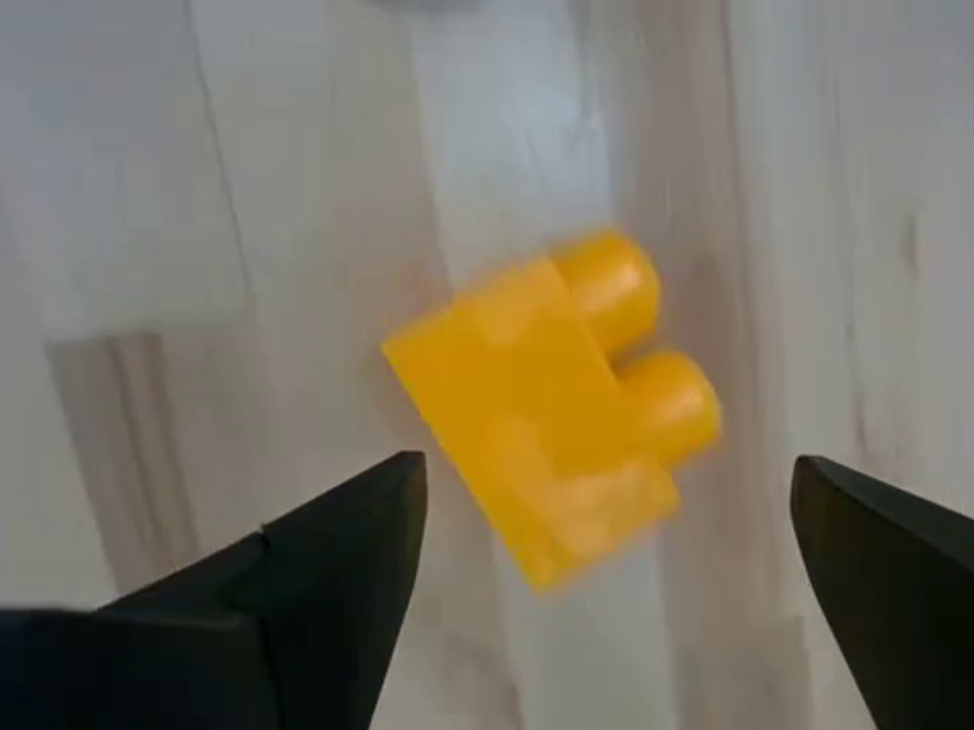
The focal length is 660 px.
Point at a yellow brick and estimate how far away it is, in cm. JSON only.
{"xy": [554, 402], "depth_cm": 13.5}
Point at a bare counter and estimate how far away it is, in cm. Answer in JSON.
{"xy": [143, 242], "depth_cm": 14.2}
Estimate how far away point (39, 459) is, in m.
0.14
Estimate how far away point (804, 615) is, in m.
0.20
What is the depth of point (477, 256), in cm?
15.8
